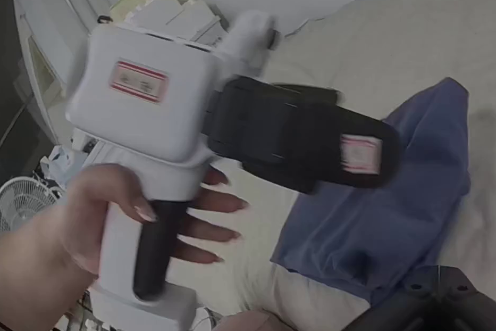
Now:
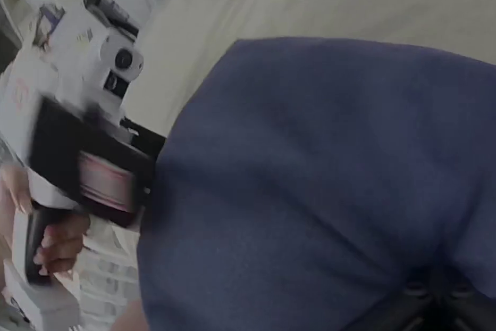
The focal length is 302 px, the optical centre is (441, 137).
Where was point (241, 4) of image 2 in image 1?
hidden
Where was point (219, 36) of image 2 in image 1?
hidden
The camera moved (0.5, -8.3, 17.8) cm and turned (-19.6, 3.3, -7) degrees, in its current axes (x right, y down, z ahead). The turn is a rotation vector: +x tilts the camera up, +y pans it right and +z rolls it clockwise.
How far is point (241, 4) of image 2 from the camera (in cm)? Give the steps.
Match in image 1: hidden, so can't triangulate
Depth by eye ≈ 28.2 cm
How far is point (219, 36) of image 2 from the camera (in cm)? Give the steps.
Match in image 1: hidden, so can't triangulate
Depth by eye ≈ 26.6 cm
